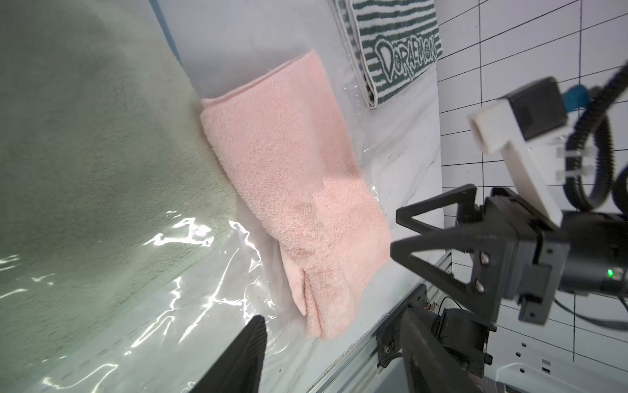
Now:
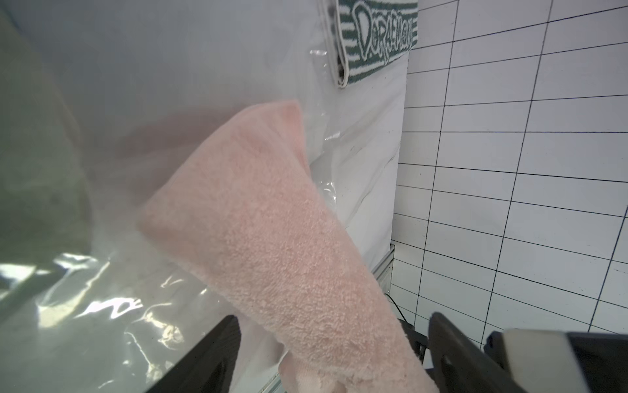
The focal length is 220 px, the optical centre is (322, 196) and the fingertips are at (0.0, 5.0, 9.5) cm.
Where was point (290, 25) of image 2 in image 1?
[328, 74]
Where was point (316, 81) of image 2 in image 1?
[351, 107]
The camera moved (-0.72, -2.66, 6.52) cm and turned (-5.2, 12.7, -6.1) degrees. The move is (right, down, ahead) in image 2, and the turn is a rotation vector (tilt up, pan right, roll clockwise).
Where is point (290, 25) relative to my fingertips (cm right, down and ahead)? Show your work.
Match in image 1: (328, 74)
Lens distortion: small
With the camera's turn undone = (328, 74) rotated by (5.2, -12.7, 6.1) degrees = (293, 43)
Disparity in y = 43 - 25 = 18 px
Pixels from centre = 43 - 196 = -153 px
Depth = (focal length * move down - pixels from centre * move ahead) / disparity = (220 * (-2.66) - (-153) * 6.52) / 18 = (-585.2 - (-997.56)) / 18 = 412.36 / 18 = 22.9 cm
Right of the camera ~ -3.4 cm
Down from the camera ~ -16.7 cm
Offset = (right, down, depth) - fingertips = (-3.4, -16.7, 22.9) - (0.0, 5.0, 9.5) = (-3.4, -21.7, 13.4) cm
Would closing now pinch that exact spot? no
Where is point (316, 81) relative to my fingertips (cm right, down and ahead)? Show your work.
Match in image 1: (351, 107)
Lens distortion: small
With the camera's turn undone = (351, 107) rotated by (5.2, -12.7, 6.1) degrees = (313, 85)
Disparity in y = 85 - 81 = 4 px, too small to triangulate
Depth by eye ~ 27.1 cm
Right of the camera ~ -0.7 cm
Down from the camera ~ -13.3 cm
Offset = (right, down, depth) - fingertips = (-0.7, -13.3, 27.1) - (0.0, 5.0, 9.5) = (-0.7, -18.3, 17.6) cm
Would closing now pinch that exact spot? no
